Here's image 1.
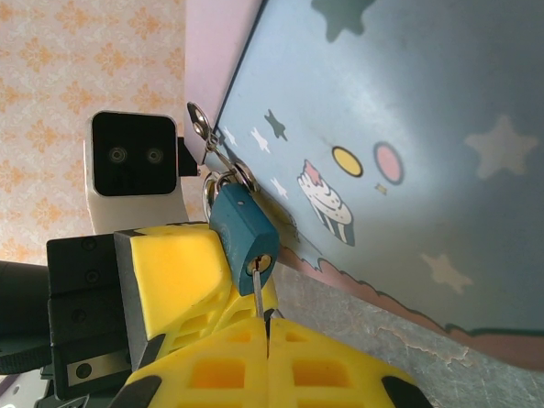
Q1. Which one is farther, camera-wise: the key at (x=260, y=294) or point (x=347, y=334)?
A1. Point (x=347, y=334) is the farther one.

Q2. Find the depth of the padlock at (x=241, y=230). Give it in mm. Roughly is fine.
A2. 107 millimetres, roughly.

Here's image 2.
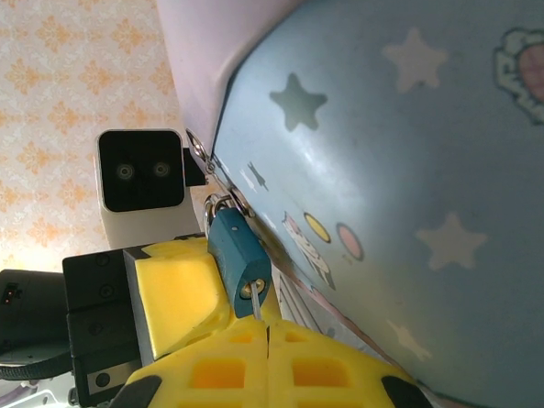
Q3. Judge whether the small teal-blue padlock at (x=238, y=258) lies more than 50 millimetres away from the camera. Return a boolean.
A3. True

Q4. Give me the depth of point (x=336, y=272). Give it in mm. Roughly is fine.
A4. Maybe 70 millimetres.

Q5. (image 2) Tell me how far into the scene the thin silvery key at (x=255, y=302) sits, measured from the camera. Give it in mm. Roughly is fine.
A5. About 108 millimetres from the camera.

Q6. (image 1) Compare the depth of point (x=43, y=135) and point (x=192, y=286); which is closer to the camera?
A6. Point (x=192, y=286), it seems.

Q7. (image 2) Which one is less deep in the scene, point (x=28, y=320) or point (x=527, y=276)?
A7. Point (x=527, y=276) is nearer the lens.

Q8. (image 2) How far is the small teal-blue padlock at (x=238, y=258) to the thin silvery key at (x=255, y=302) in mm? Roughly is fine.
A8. I'd say 15 millimetres.

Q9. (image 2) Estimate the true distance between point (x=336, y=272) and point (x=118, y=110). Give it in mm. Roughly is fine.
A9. It comes to 690 millimetres.

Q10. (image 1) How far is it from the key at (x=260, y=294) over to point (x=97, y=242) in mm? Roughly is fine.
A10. My estimate is 91 millimetres.

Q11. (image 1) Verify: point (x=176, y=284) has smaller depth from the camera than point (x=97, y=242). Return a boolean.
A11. True

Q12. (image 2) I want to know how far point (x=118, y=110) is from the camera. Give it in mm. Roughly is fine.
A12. Looks like 663 millimetres.

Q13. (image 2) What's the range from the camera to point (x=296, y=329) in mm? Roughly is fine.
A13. Looks like 84 millimetres.

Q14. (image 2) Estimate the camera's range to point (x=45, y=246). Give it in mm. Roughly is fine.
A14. The depth is 691 millimetres.

